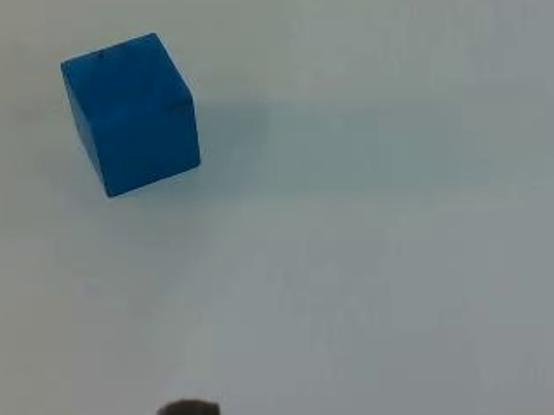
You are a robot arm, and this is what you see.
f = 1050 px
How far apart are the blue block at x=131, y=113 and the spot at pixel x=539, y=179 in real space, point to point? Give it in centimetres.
About 19.5 centimeters.
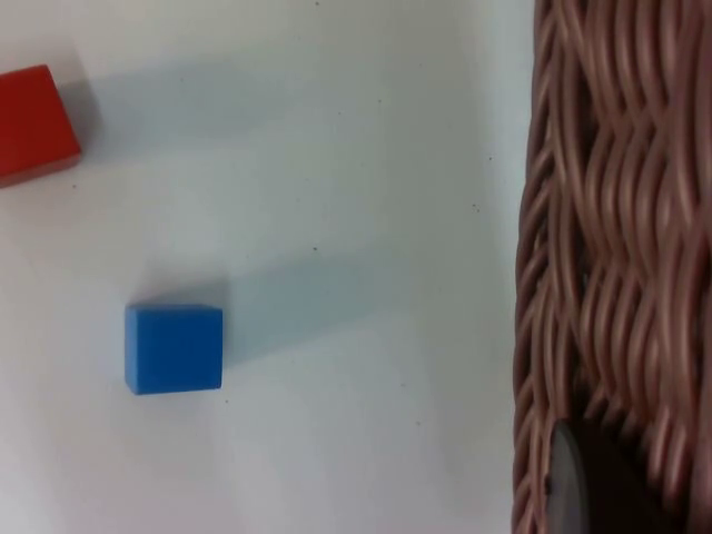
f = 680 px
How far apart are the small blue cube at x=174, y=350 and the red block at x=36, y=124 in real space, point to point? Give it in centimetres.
About 8.3 centimeters.
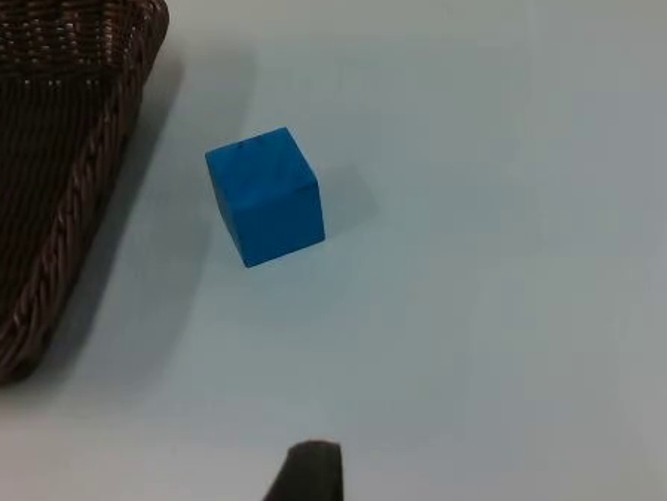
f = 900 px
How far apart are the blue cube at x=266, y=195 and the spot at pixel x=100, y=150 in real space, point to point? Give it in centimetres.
About 9.3 centimeters.
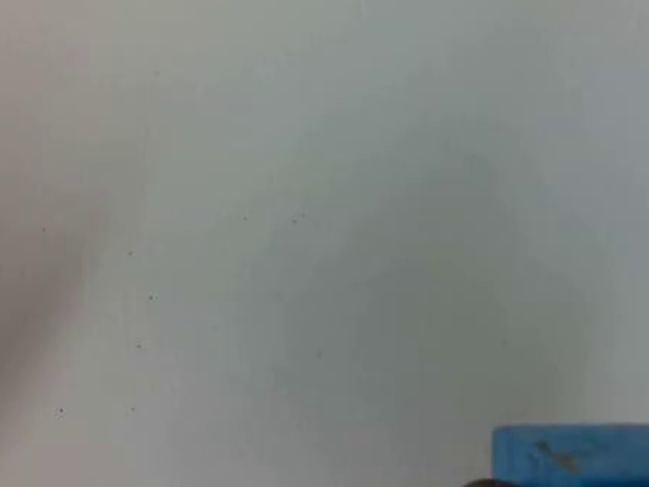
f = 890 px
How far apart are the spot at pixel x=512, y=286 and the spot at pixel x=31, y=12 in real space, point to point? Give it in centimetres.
About 23.8 centimeters.
